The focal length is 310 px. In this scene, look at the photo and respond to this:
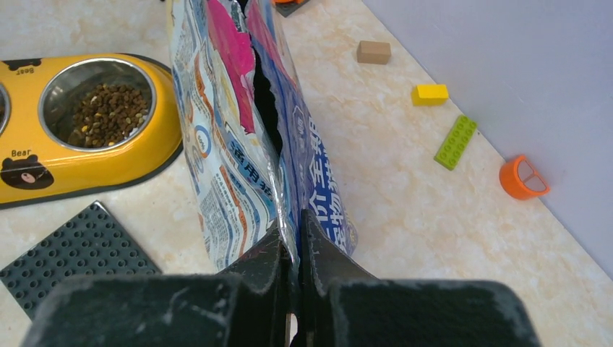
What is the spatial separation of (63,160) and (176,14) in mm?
260

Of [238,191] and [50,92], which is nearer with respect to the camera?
[238,191]

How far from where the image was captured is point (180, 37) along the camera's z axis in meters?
0.234

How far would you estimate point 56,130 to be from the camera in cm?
39.1

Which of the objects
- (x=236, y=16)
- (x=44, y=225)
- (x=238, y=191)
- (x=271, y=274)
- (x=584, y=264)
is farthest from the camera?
(x=584, y=264)

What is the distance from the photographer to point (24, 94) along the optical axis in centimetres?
39.1

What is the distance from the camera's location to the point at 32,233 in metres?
0.382

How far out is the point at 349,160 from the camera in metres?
0.465

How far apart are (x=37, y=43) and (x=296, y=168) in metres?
0.560

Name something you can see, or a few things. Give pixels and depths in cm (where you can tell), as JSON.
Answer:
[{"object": "feeder", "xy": [165, 137], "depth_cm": 41.5}, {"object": "bag", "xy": [238, 144]}]

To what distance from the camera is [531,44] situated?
384 millimetres

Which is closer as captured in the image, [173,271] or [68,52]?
[173,271]

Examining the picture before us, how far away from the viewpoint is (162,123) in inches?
16.09

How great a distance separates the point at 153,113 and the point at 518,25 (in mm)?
475

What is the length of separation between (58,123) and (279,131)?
42.2 cm

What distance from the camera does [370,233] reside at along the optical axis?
1.420ft

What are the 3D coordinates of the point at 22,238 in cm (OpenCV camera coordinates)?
(-34.9, 7.7, 37.8)

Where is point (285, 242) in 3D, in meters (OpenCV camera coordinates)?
(-0.007, 0.022, 0.103)
